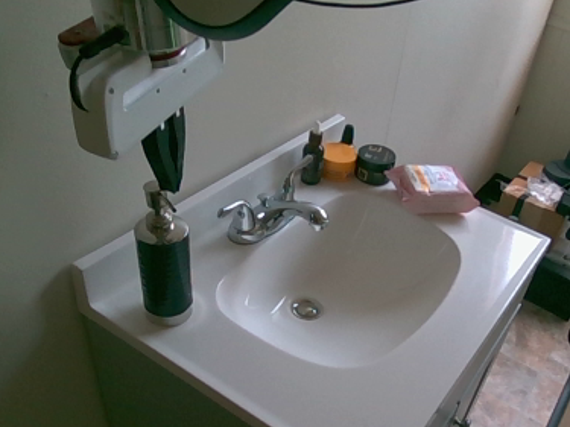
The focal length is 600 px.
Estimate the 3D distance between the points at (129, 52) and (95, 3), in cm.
4.4
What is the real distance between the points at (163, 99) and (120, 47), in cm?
6.6
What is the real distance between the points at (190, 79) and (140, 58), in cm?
8.5
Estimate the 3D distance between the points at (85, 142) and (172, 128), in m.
0.109
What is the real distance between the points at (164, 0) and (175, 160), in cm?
25.4
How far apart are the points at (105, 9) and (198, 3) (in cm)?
14.7
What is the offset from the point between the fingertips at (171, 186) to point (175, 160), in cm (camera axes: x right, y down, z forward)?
1.3, -2.3, -2.9
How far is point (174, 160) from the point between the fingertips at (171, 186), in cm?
4.1
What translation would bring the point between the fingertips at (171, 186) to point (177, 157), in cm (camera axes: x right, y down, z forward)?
1.5, -2.6, -2.9
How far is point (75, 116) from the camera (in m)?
0.512
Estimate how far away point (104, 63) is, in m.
0.501
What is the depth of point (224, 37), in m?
0.425
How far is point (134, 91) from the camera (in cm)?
53.3
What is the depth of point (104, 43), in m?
0.493
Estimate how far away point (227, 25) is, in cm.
41.2
